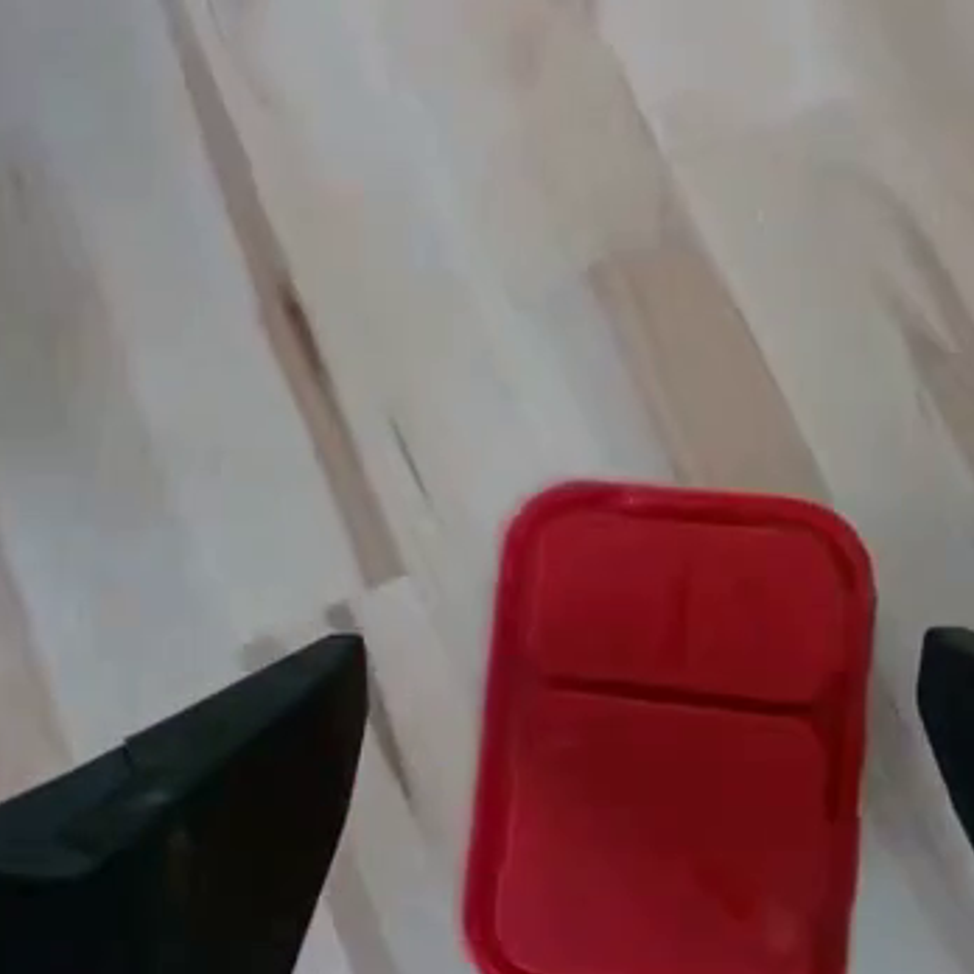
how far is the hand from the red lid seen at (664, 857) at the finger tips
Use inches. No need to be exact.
1

